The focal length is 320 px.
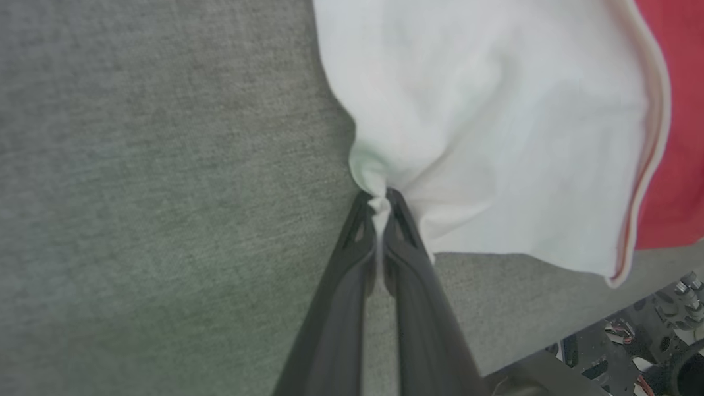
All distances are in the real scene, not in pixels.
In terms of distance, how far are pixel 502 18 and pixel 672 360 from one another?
2.013 feet

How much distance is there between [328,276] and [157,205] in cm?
4.8

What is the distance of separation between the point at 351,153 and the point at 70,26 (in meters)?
0.070

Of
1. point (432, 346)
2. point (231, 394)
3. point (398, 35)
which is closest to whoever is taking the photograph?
point (432, 346)

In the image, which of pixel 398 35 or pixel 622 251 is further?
pixel 622 251

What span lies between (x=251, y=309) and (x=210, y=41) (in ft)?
0.245

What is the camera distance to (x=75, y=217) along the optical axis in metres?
0.080

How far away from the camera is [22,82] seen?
6.9 cm

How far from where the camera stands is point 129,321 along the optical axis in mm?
91

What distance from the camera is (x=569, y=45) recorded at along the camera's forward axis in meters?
0.094

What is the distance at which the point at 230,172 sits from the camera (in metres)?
0.085

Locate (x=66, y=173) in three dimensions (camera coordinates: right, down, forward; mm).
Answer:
(-68, -6, 76)

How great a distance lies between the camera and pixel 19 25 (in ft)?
0.215

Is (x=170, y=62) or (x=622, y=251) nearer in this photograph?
(x=170, y=62)

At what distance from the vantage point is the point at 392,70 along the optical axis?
8.5 centimetres

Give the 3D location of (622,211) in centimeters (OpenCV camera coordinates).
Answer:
(10.3, 0.5, 11.6)

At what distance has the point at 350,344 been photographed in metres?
0.063

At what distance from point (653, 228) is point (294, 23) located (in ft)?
0.542

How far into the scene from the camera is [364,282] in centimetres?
7.5

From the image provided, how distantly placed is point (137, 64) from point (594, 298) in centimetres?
19.3

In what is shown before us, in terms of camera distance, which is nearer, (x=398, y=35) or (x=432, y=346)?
(x=432, y=346)

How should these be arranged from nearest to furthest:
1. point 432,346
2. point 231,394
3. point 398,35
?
point 432,346
point 398,35
point 231,394

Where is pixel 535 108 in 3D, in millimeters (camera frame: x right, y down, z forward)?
(57, -28, 96)
